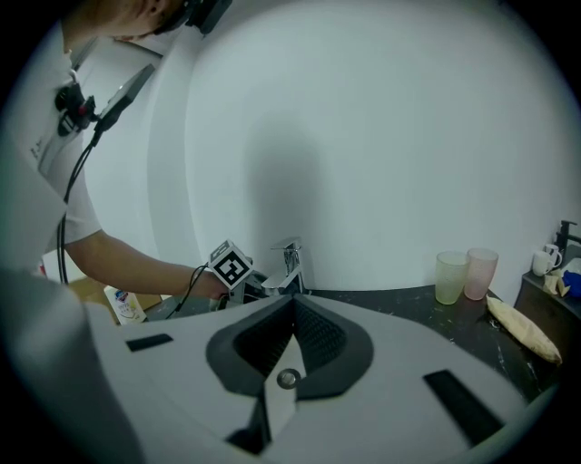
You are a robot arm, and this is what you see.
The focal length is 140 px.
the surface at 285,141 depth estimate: 373 millimetres
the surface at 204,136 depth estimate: 498 millimetres
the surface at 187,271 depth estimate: 248 millimetres
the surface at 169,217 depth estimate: 509 millimetres
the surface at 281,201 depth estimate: 412 millimetres
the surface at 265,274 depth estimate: 481 millimetres
